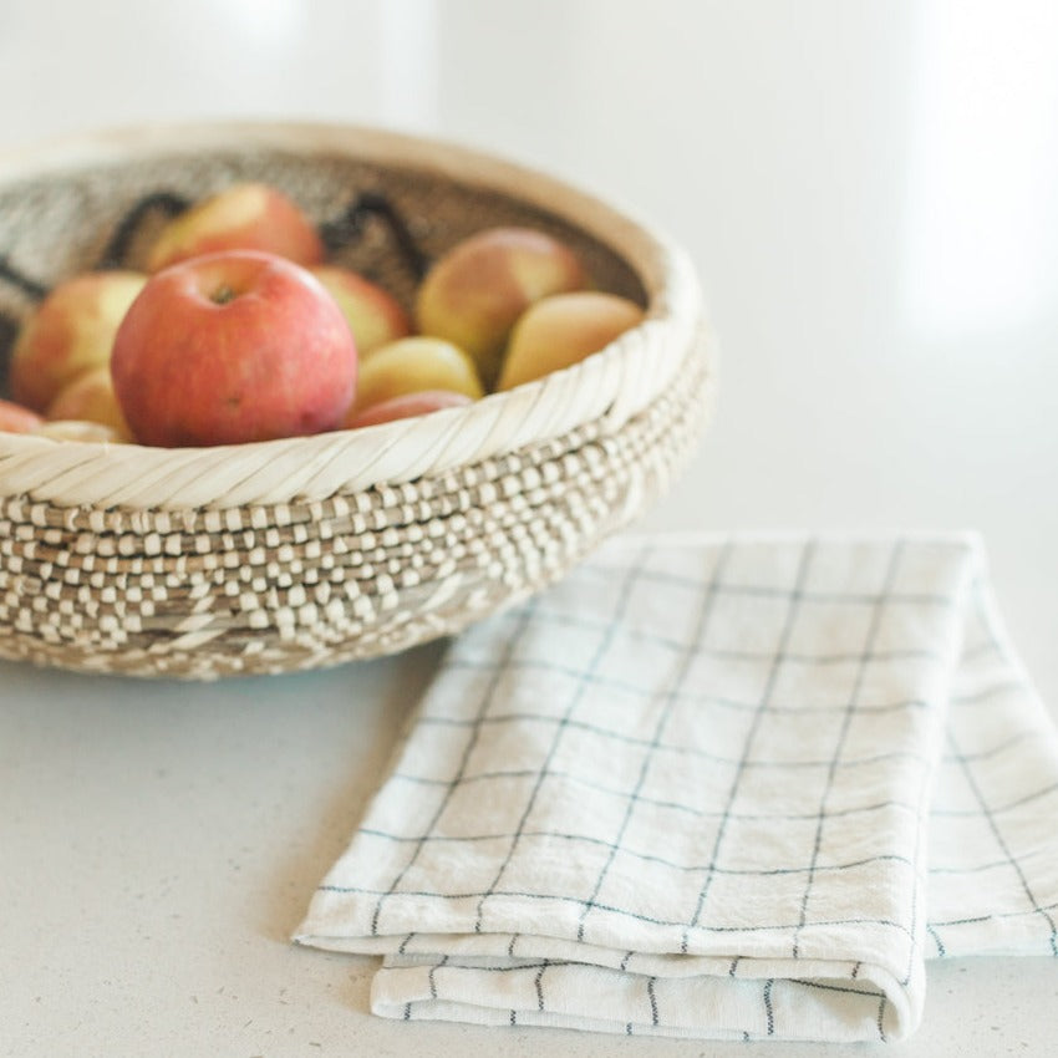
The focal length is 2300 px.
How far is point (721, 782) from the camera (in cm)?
70.0
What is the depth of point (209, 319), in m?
0.729
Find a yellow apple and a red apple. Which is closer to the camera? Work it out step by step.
Yellow apple: at (239, 228), depth ≈ 89.4 cm
Red apple: at (233, 354), depth ≈ 72.6 cm
Depths: 72.6 < 89.4
Closer: red apple
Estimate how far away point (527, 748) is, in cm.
71.1
